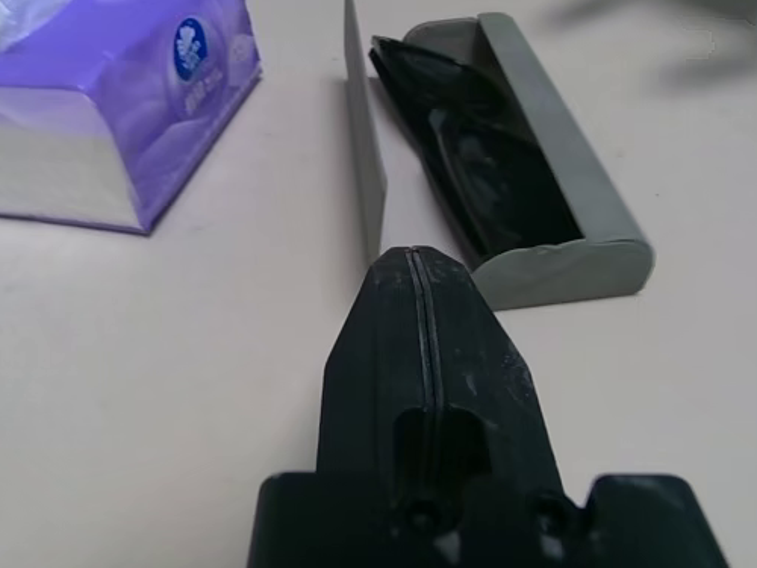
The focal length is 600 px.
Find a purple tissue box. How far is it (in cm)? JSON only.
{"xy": [84, 124], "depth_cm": 19.6}
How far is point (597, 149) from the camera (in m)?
0.241
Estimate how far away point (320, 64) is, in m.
0.313
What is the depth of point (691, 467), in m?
0.146
